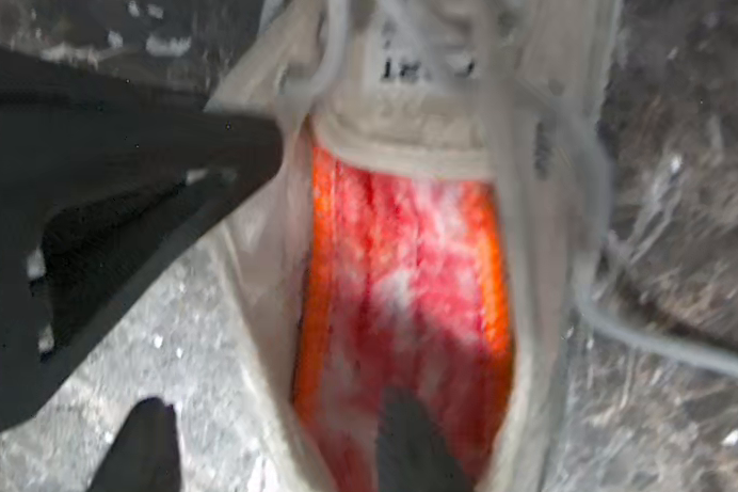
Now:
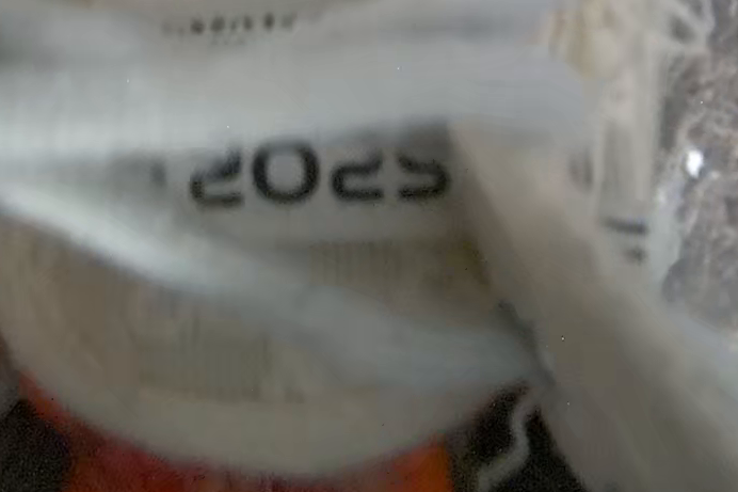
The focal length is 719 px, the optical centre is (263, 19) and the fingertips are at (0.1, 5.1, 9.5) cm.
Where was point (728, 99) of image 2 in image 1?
[693, 128]
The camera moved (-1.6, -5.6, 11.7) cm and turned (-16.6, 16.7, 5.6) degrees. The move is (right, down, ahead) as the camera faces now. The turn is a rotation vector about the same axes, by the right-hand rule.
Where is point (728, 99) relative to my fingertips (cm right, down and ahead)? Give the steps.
In image 1: (693, 128)
Lens distortion: small
With the camera's turn undone = (693, 128) rotated by (16.6, -16.7, -5.6) degrees = (443, -112)
Parallax in x = 443 - 728 = -285 px
Pixels from centre = 443 - 263 = 180 px
Depth = (focal length · move right - pixels from centre · move ahead) / parallax = (719 · (-1.6) - 180 · 11.7) / (-285) = (-1150.4 - 2106) / (-285) = -3256.4 / (-285) = 11.4 cm
Right of the camera = (x - centre x) · depth / focal length = (728 - 263) · 11.4 / 719 = 7.4 cm
Down from the camera = (y - centre y) · depth / focal length = (99 - 19) · 11.4 / 719 = 1.3 cm
Offset = (right, down, depth) - fingertips = (7.4, 1.3, 11.4) - (0.1, 5.1, 9.5) = (7.3, -3.8, 1.9) cm
Between the fingers? no
